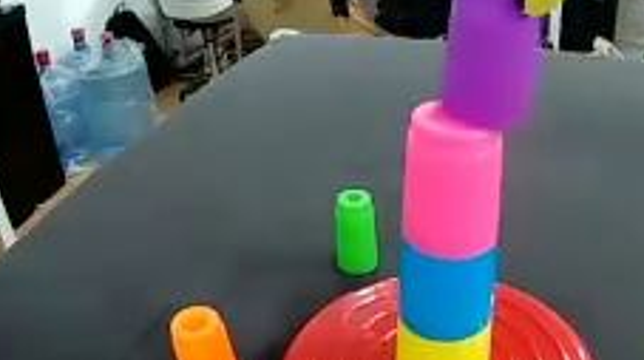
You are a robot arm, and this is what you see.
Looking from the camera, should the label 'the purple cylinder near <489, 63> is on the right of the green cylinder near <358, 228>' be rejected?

no

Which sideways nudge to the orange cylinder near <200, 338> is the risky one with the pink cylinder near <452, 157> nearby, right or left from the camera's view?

right

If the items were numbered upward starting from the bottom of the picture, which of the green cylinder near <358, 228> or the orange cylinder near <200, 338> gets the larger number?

the green cylinder

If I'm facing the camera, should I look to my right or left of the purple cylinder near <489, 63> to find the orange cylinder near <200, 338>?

right

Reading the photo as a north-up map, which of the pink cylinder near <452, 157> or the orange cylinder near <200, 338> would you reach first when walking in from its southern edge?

the orange cylinder

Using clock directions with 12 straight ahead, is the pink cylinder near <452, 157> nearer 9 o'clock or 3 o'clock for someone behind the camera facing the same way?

3 o'clock

